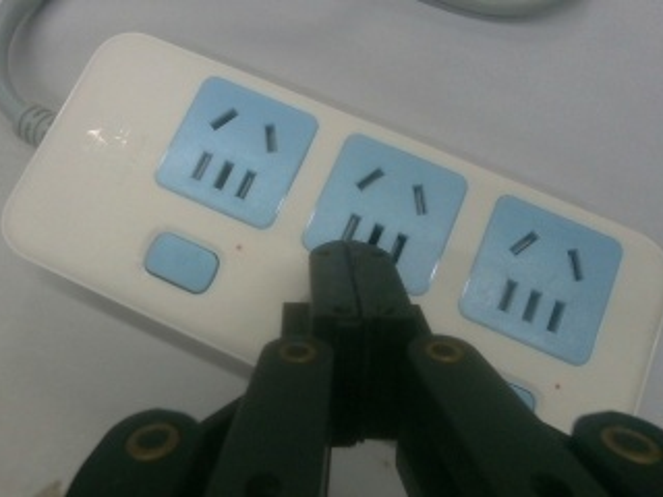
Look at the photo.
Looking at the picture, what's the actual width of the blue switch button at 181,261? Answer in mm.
11 mm

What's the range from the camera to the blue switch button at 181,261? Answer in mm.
112 mm

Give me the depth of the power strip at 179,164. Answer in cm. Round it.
12 cm

